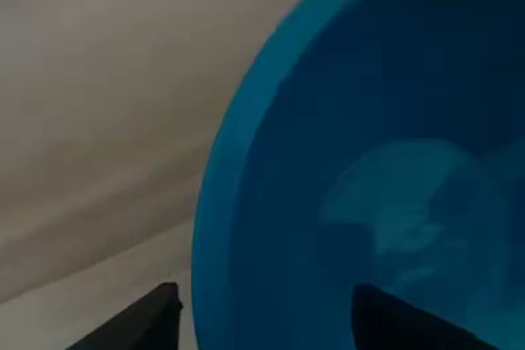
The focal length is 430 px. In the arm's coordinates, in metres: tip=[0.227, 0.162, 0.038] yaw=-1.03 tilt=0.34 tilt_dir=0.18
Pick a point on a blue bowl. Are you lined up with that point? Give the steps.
Blue bowl: pixel (432, 169)
Spot straight below the gripper: (272, 304)
Offset right in the picture: about 0.064 m
Offset up in the picture: about 0.040 m
Picture right, in the arm's axes = (cos(yaw), sin(yaw)) = (cos(-1.03), sin(-1.03)) = (0.515, -0.857)
Picture up, in the arm's axes = (-sin(yaw), cos(yaw)) = (0.857, 0.515)
Move = offset right * picture right + offset up * picture up = 0.064 * (0.515, -0.857) + 0.040 * (0.857, 0.515) = (0.067, -0.034) m
New position = tip + move = (0.227, 0.162) + (0.067, -0.034) = (0.294, 0.128) m
Distance to move = sqrt(0.067^2 + (-0.034)^2) = 0.075 m
Lined up (within 0.02 m)? 0.075 >= 0.02, so no
